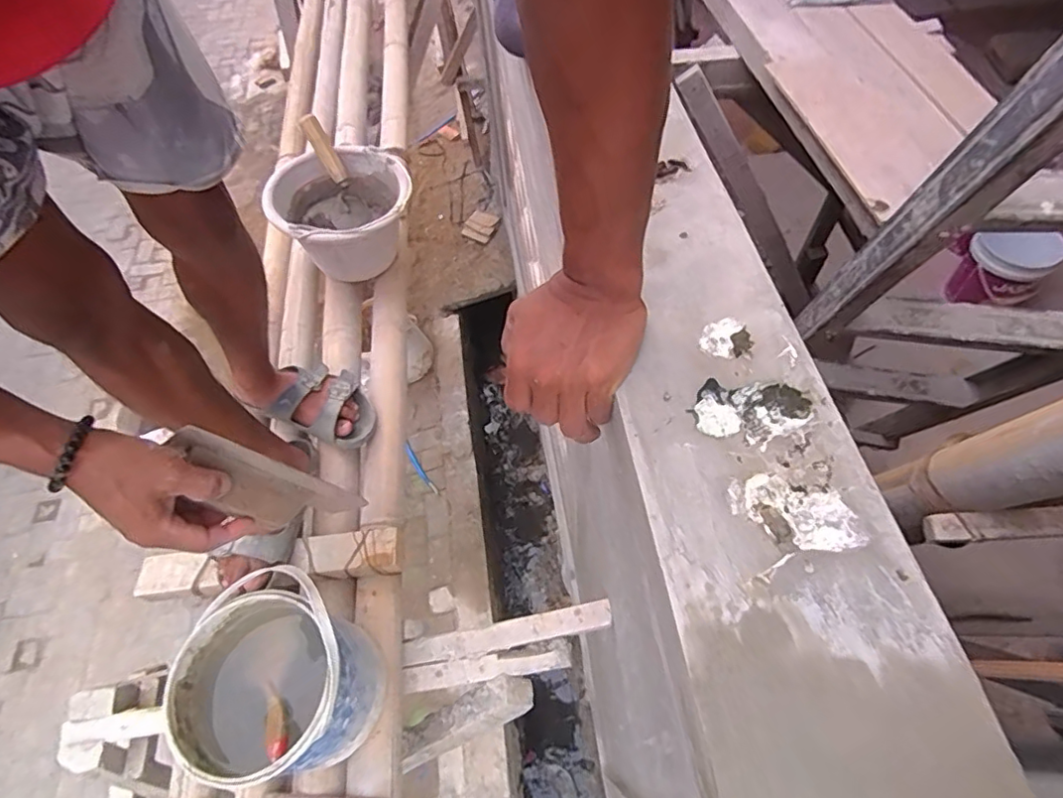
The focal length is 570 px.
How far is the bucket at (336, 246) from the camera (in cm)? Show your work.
Opposite edges: (261, 203), (409, 203)
Physical size ~ 28.0 cm
Apparent size = 409 - 261 = 148 px
Depth = focal length * physical size / apparent size = 570 * 28.0 / 148 = 107.8 cm
